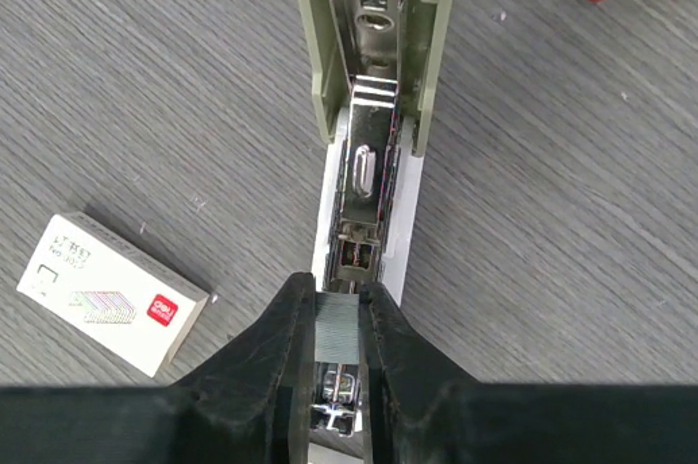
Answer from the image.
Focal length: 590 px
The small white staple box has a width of 0.032 m.
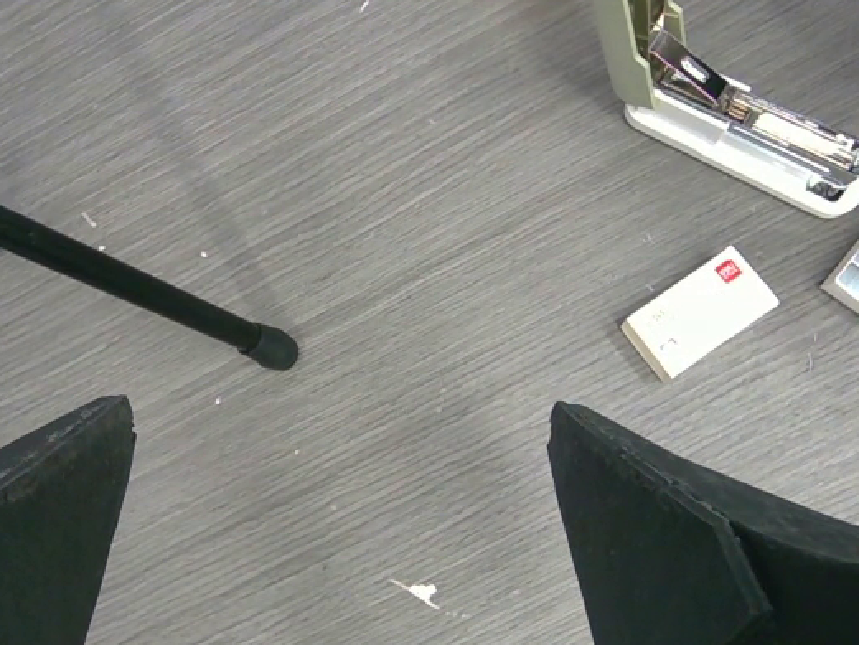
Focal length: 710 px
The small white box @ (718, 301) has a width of 0.030 m.
